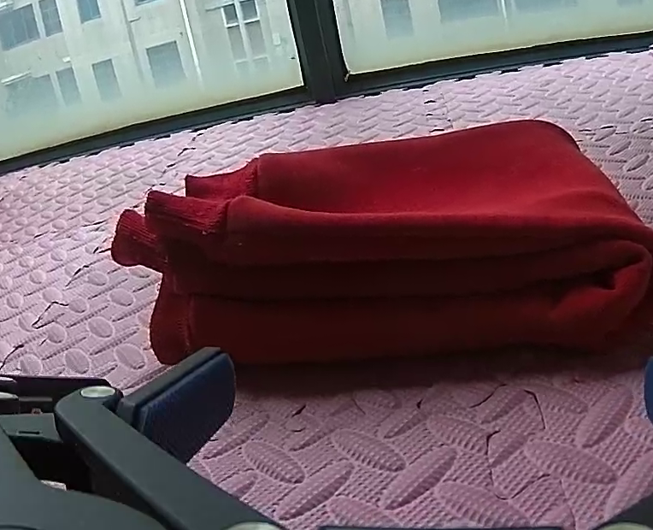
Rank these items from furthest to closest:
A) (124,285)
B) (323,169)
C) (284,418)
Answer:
(124,285) → (323,169) → (284,418)

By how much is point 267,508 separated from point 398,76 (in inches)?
26.21

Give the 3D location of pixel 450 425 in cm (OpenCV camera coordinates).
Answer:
(4.5, 6.2, 23.4)

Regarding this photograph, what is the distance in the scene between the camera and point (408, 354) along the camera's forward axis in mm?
270

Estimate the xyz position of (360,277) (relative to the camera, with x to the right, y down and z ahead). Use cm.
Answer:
(1.4, 0.5, 26.9)

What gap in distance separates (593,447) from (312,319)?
12.9 cm

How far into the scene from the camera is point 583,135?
1.572 feet

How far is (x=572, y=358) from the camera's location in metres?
0.247

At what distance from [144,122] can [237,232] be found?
67.2cm

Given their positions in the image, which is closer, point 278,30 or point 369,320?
point 369,320

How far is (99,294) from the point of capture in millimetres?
429

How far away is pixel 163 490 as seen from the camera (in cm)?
6.9

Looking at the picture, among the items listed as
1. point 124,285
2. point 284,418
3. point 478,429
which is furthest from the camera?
point 124,285

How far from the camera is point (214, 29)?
811 millimetres

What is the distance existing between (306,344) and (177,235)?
0.259 feet

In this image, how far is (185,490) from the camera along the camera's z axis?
0.069 meters

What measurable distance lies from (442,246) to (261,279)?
82 millimetres

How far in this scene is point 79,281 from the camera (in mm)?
459

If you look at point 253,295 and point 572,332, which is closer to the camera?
point 572,332

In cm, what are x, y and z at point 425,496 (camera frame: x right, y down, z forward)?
(3.1, 8.0, 20.6)

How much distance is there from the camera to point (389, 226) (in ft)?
0.851

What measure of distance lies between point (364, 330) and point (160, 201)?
11.2cm

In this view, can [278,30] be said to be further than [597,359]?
Yes
